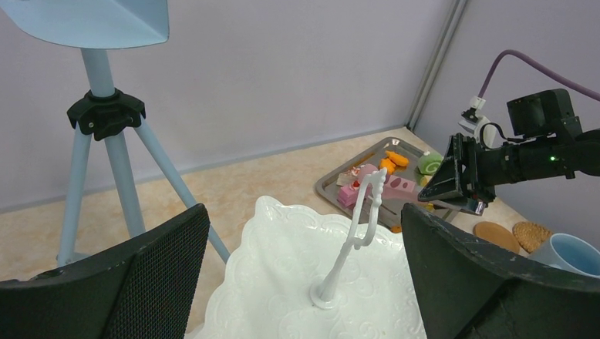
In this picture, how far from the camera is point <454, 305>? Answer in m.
I'd say 0.095 meters.
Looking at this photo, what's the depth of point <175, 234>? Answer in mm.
That's 111 millimeters.
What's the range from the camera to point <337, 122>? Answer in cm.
Close to 87.2 centimeters.
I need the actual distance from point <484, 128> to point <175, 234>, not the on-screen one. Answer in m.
roughly 0.555 meters
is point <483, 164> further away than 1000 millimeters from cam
No
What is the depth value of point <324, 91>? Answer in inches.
Roughly 30.9 inches.
